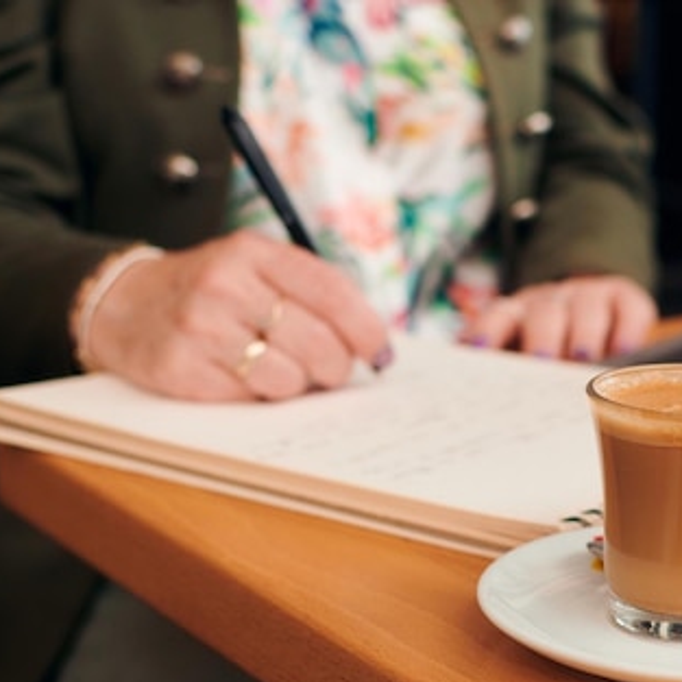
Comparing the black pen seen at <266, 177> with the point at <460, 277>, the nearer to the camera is the black pen seen at <266, 177>.
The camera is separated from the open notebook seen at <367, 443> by 89.8 cm.
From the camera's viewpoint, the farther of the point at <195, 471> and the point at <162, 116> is the point at <162, 116>.
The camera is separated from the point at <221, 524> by 84.8 cm.
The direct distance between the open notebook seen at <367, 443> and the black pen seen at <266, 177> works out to 18.5 cm.
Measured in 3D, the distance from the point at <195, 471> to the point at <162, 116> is 34.8 cm.
